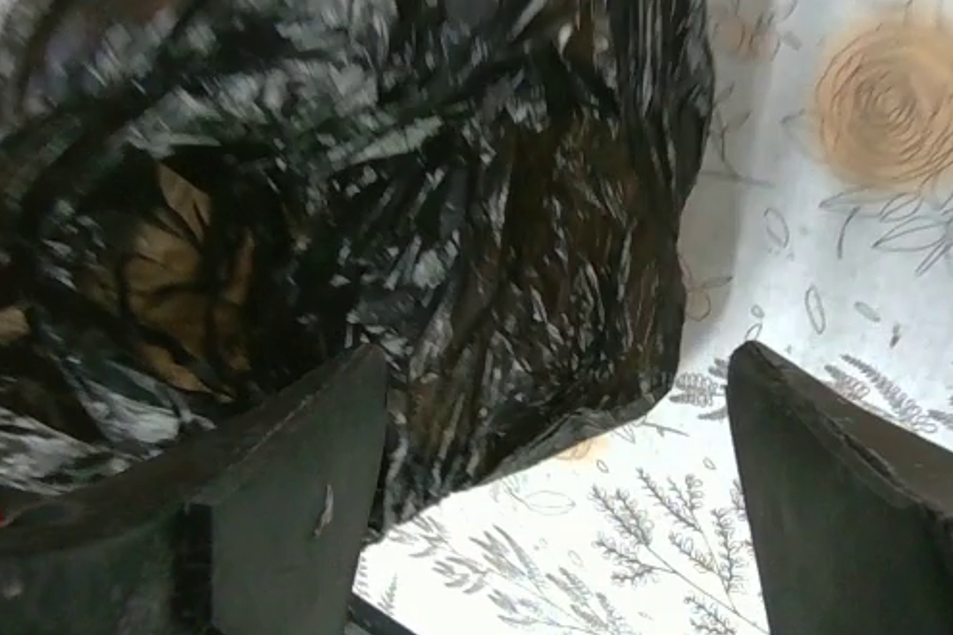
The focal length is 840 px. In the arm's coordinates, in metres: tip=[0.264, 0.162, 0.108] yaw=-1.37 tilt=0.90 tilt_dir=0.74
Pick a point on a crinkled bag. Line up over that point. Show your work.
Crinkled bag: at (339, 145)
Going straight down, the gripper lands at: (754, 278)
Gap right in the image ~ -0.079 m
Gap up in the image ~ 0.038 m
Image right, in the arm's axes = (cos(yaw), sin(yaw)) = (cos(-1.37), sin(-1.37)) = (0.199, -0.980)
Image up, in the arm's axes = (-sin(yaw), cos(yaw)) = (0.980, 0.199)
Move = gap right * image right + gap up * image up = -0.079 * (0.199, -0.980) + 0.038 * (0.980, 0.199) = (0.022, 0.085) m
Target = tip + move = (0.264, 0.162) + (0.022, 0.085) = (0.286, 0.247) m
Distance to move = sqrt(0.022**2 + 0.085**2) = 0.088 m
Lined up before moving (within 0.02 m)? 0.088 >= 0.02, so no
